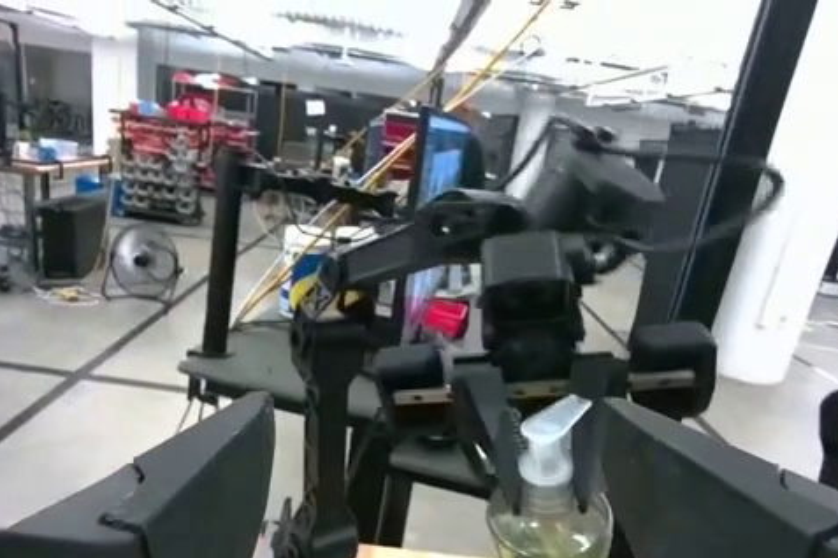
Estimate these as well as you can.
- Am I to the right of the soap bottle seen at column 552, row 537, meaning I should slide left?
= no
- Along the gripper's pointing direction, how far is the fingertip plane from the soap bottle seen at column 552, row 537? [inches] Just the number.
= 5.1
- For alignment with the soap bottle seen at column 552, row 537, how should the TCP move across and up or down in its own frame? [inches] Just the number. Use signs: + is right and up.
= (2.7, -5.6)
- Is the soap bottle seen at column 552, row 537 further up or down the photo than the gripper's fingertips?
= down
